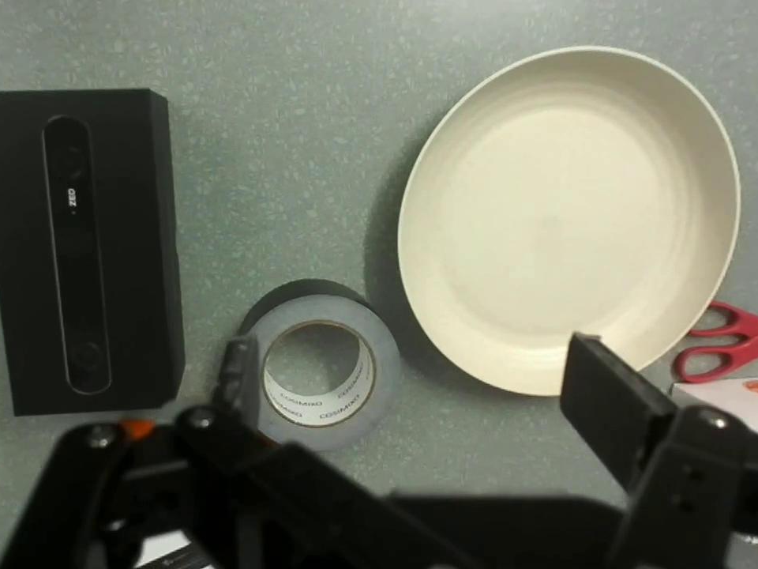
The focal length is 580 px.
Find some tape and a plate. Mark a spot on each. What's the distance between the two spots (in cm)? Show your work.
Tape: pixel (320, 421), depth ≈ 42.7 cm
Plate: pixel (569, 210), depth ≈ 44.6 cm
Difference across the image ≈ 24.9 cm
Depth difference = 44.6 - 42.7 = 1.9 cm
Straight-line distance = sqrt(difference across the image^2 + depth difference^2) = sqrt(24.9^2 + 1.9^2) = 25.0 cm
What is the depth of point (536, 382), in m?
0.45
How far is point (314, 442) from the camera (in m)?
0.42
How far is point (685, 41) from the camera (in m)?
0.43
